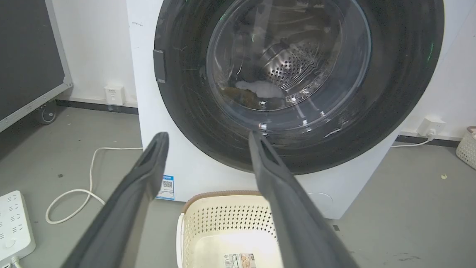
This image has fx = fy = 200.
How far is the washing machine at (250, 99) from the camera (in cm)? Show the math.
Physical span ≈ 55.7 cm
Opposite edges: (137, 99), (418, 99)
Span in the image = 418 - 137 = 281 px
Depth = focal length · physical span / span in the image = 200 · 55.7 / 281 = 39.6 cm
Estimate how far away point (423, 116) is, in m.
1.000
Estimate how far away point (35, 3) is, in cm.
80.2
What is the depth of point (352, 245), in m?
0.590
